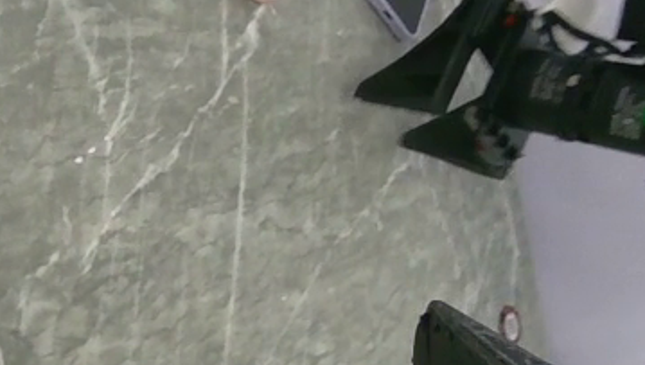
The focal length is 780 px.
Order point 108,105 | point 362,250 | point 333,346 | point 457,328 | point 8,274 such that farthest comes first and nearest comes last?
point 362,250
point 333,346
point 108,105
point 8,274
point 457,328

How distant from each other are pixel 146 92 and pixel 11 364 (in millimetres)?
177

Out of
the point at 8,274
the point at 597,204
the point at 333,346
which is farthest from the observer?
the point at 597,204

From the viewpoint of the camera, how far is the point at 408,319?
63.7 centimetres

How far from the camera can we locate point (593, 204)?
822 mm

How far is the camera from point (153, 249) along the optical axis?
44.0 centimetres

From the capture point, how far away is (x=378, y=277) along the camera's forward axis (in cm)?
61.2

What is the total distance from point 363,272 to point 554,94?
0.18 m

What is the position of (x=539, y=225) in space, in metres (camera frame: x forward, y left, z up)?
(0.857, -0.227, -0.047)

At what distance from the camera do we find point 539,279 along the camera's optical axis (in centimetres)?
86.2

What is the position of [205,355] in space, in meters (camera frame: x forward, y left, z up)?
(0.460, 0.071, -0.104)

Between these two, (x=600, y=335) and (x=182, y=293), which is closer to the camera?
(x=182, y=293)

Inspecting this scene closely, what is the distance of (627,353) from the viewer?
32.25 inches

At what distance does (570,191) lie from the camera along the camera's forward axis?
32.89 inches

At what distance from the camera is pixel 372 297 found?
603mm

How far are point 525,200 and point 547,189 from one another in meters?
0.03

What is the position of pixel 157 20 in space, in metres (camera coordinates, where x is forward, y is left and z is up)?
(0.470, 0.101, 0.098)

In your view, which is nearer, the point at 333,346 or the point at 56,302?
the point at 56,302

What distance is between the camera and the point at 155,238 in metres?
0.44

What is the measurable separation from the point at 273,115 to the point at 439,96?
0.366 feet

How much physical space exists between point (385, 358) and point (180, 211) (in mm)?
228

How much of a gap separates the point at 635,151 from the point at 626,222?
30.9 cm

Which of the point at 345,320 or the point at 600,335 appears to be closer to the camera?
the point at 345,320
